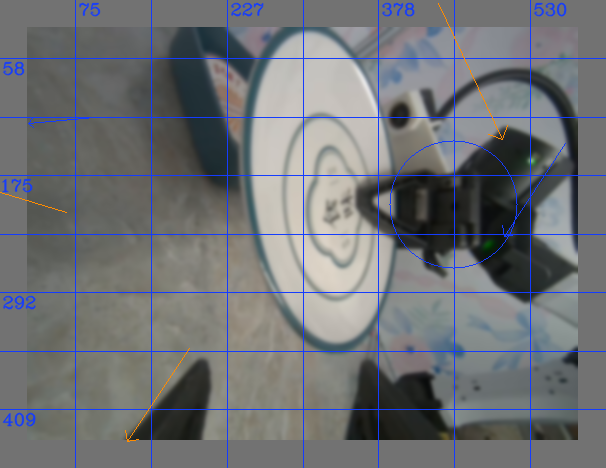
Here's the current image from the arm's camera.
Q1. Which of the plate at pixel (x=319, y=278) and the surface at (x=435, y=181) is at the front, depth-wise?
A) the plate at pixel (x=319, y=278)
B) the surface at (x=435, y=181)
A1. A

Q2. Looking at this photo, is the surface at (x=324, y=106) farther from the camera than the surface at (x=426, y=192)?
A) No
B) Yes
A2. A

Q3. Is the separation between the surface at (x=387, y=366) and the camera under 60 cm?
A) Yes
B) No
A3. B

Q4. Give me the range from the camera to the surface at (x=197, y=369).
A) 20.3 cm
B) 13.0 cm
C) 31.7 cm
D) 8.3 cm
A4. D

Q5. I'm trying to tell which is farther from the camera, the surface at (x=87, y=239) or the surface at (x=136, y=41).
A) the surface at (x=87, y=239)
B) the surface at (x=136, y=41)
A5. B

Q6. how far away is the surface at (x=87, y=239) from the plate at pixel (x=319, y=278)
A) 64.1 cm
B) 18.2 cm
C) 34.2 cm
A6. B

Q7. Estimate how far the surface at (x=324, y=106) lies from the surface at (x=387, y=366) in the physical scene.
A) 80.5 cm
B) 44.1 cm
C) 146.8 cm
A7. A

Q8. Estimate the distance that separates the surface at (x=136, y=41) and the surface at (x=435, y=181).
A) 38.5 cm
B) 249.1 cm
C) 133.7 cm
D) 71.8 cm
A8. A

